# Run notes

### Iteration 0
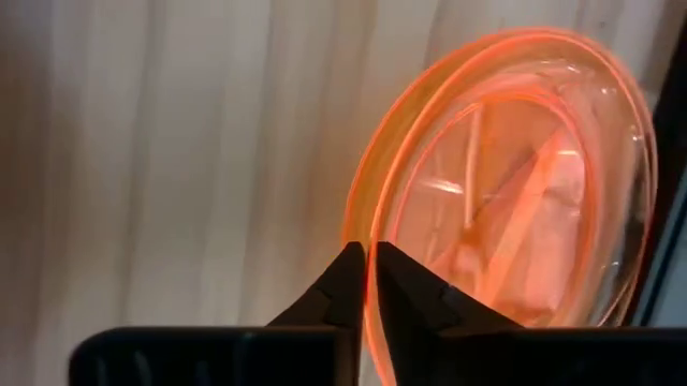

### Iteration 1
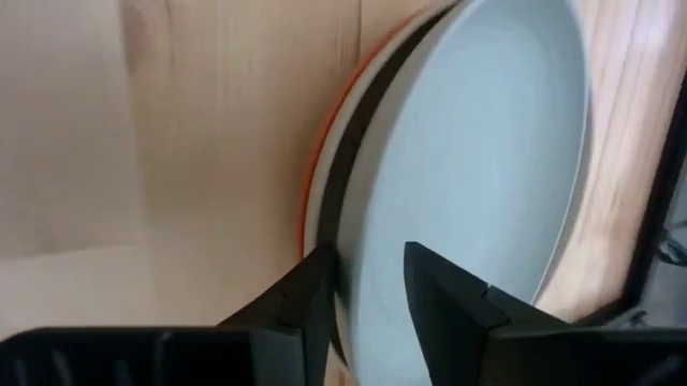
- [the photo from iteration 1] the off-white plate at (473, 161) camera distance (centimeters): 18.8
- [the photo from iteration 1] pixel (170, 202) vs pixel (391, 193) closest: pixel (170, 202)
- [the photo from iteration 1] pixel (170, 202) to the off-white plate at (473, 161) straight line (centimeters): 14.9
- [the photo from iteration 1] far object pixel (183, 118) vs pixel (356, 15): pixel (356, 15)
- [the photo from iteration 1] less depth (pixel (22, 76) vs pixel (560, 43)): pixel (22, 76)
